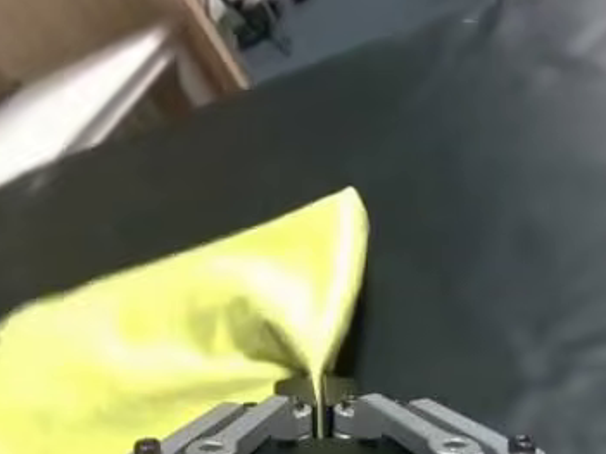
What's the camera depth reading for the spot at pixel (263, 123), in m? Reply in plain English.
0.510 metres.
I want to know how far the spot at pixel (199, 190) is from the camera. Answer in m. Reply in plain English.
Somewhere near 0.490 metres.
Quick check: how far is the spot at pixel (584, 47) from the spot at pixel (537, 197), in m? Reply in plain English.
Looks like 0.115 metres.
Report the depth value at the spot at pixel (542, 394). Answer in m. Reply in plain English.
It's about 0.198 metres away.
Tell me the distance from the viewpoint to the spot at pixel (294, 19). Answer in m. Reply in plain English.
It's 3.628 metres away.
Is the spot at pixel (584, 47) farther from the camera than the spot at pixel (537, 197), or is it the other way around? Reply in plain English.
The spot at pixel (584, 47) is the farther one.
